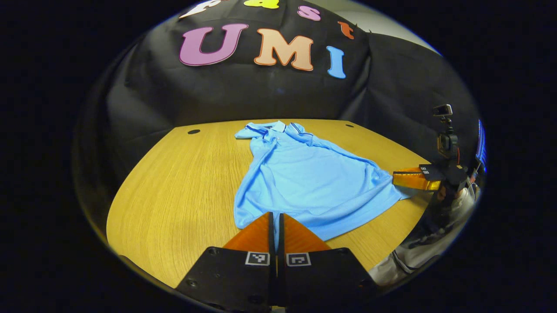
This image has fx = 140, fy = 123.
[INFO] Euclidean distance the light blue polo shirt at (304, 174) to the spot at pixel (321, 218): 12.3 cm
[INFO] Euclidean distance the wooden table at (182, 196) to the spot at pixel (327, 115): 85.7 cm
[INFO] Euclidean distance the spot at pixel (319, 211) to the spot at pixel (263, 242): 12.1 cm
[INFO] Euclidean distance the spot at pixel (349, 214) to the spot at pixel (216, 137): 43.8 cm
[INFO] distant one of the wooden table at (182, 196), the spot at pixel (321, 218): the wooden table at (182, 196)
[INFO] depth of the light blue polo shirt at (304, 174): 26.8 cm
